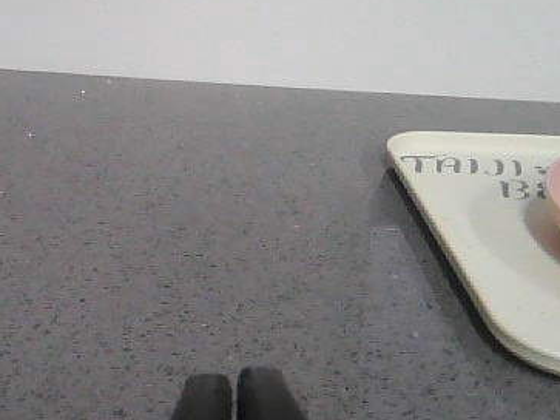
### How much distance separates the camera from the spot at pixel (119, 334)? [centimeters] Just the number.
30.5

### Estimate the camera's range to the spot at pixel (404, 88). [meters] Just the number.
0.694

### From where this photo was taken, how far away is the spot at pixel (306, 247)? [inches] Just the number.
15.5

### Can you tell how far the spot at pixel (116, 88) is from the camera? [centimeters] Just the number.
61.6

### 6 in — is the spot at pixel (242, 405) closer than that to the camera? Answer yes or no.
Yes.

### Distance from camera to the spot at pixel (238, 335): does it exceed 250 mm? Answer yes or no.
Yes.

